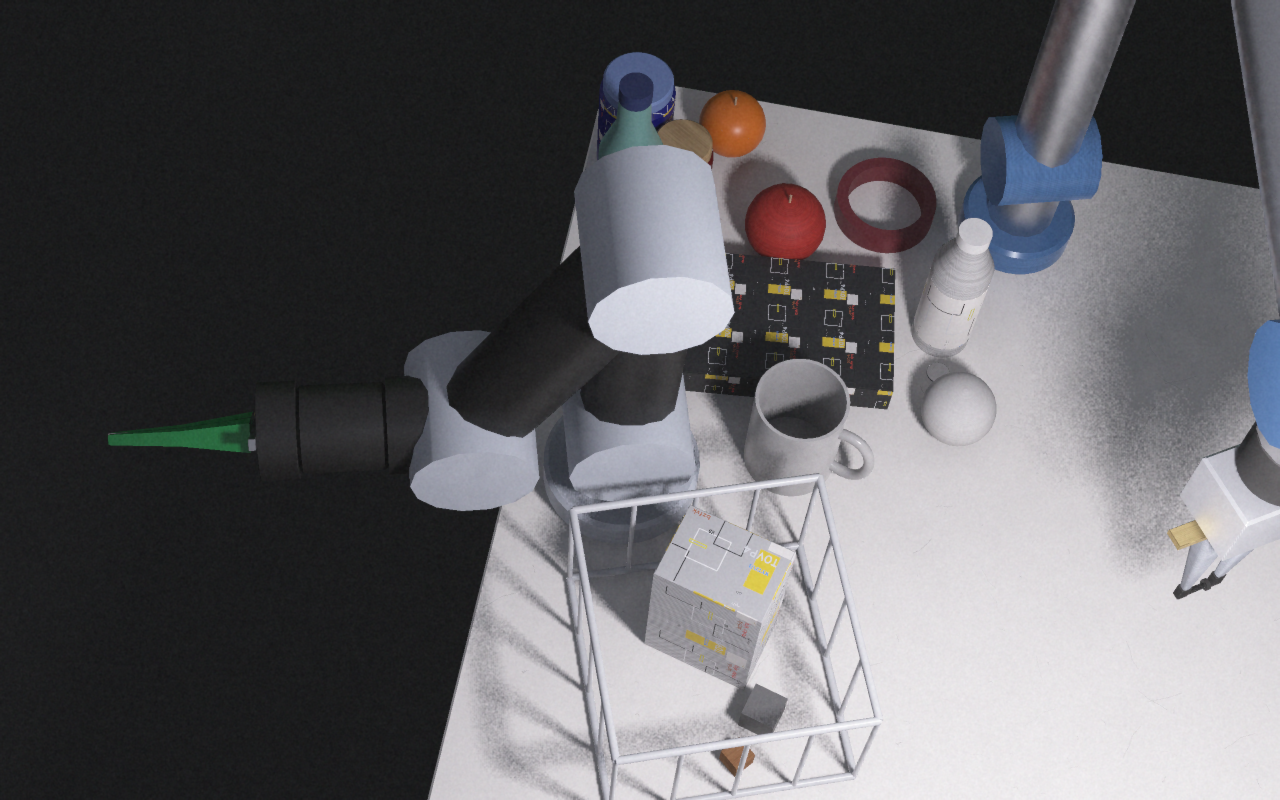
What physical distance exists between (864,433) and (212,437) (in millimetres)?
593

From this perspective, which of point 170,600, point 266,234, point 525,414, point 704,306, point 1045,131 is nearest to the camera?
point 704,306

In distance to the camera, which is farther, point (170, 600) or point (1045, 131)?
point (170, 600)

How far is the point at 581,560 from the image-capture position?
1.522 meters

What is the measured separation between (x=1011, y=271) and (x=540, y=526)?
530 mm

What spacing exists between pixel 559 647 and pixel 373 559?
2.980 ft

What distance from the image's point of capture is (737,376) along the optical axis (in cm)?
173.9

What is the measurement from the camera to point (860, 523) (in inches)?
67.26

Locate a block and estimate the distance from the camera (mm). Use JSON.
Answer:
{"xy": [734, 758], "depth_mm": 1574}

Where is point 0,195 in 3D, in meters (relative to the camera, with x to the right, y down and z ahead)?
(-0.929, -0.297, 2.753)

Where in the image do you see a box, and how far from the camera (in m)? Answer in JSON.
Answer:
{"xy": [717, 596], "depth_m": 1.503}

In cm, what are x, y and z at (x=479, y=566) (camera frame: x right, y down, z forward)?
(-21.2, 22.0, 250.2)

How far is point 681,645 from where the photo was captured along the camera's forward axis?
5.269 feet

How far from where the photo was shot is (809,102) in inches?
114.49

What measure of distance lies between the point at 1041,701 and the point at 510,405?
0.531m

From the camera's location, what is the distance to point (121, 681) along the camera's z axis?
2.401 metres

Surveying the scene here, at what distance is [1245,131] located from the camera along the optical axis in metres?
2.921

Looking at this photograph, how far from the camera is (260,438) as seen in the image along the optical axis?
1538 millimetres

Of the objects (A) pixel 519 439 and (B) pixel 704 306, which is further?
(A) pixel 519 439
